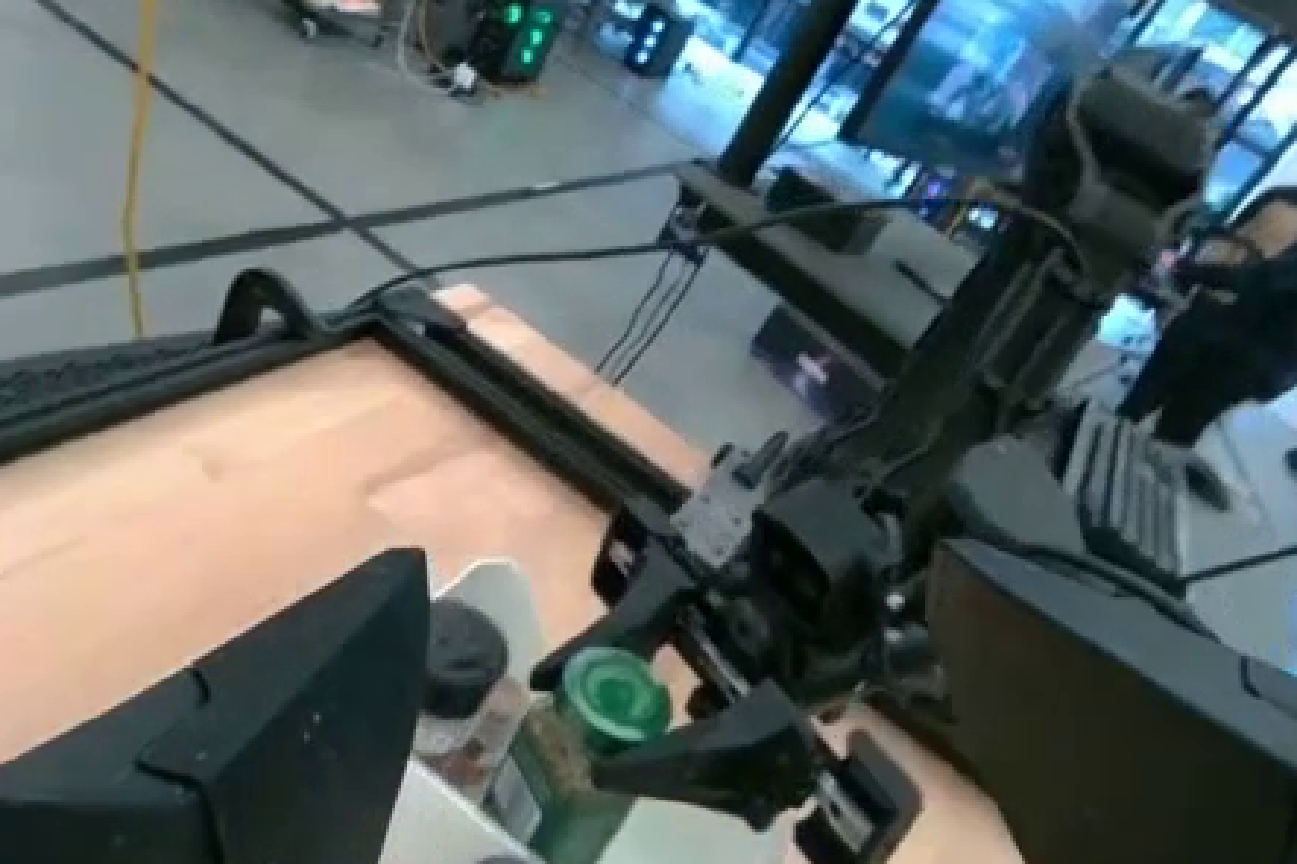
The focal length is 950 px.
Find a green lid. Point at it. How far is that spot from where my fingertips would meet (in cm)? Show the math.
Where the fingertips would meet: pixel (672, 574), depth ≈ 11.0 cm
Green lid: pixel (613, 695), depth ≈ 35.5 cm
Ahead = object depth − fingertip depth = 35.5 − 11.0 = 24.5 cm
Right of the fingertips ≈ 0.1 cm
Down from the fingertips ≈ 8.8 cm
Straight-line distance = √(ahead² + right² + down²) = √(24.5² + 0.1² + 8.8²) = 26.0 cm
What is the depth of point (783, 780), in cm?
35.6
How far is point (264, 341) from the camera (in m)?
0.660
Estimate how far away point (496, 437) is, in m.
0.724
